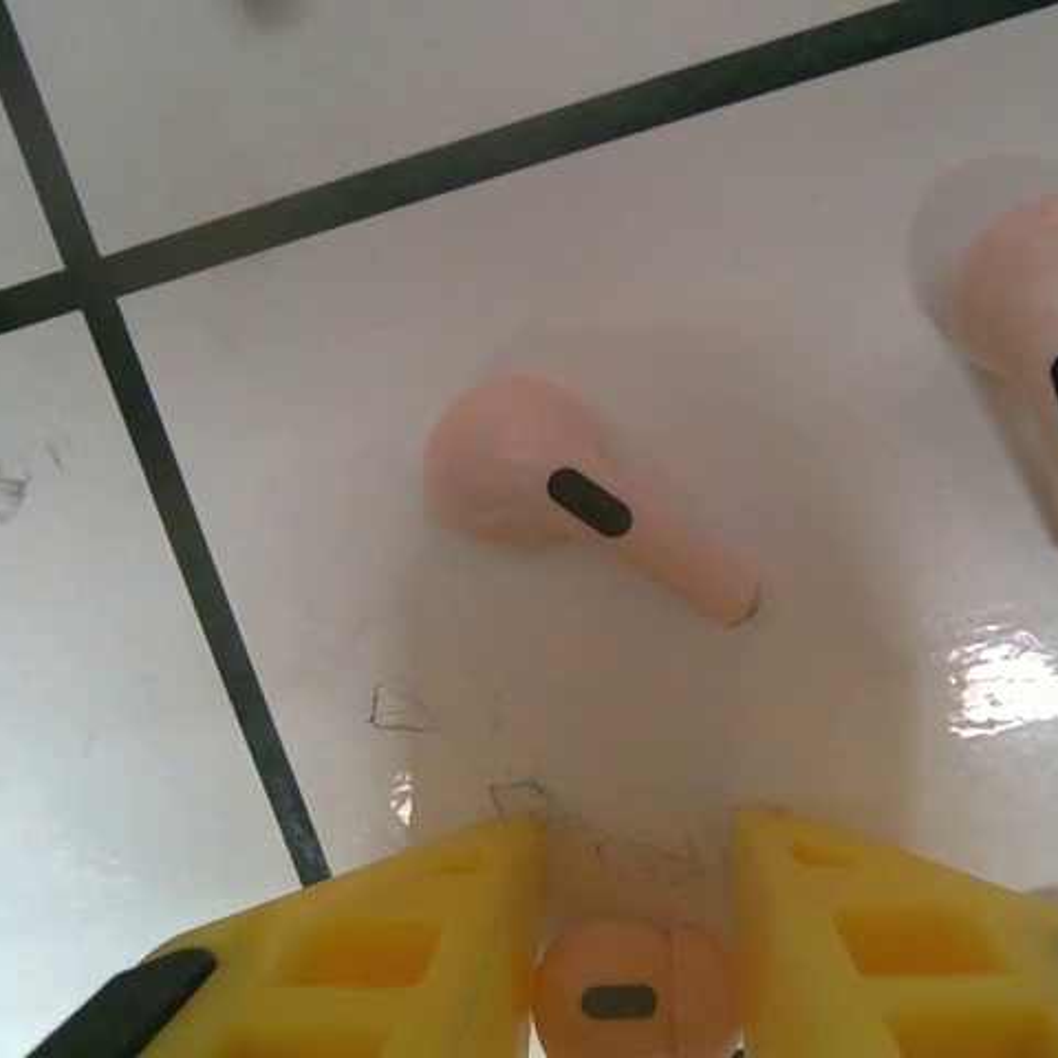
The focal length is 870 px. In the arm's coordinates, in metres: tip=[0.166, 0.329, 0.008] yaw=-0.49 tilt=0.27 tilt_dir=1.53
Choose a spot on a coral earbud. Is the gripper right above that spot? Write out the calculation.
Coral earbud: pixel (629, 997)
Where the gripper would land: (636, 857)
Offset right in the picture ≈ -0.001 m
Offset up in the picture ≈ -0.012 m
Picture right, in the arm's axes = (cos(yaw), sin(yaw)) = (cos(-0.49), sin(-0.49)) = (0.882, -0.471)
Picture up, in the arm's axes = (-sin(yaw), cos(yaw)) = (0.471, 0.882)
Move = offset right × picture right + offset up × picture up = -0.001 × (0.882, -0.471) + (-0.012) × (0.471, 0.882) = (-0.007, -0.010) m
New position = tip + move = (0.166, 0.329) + (-0.007, -0.010) = (0.159, 0.319) m
Length of the move = √((-0.007)² + (-0.010)²) = 0.012 m
Lined up (within 0.02 m)? 0.012 < 0.02, so yes
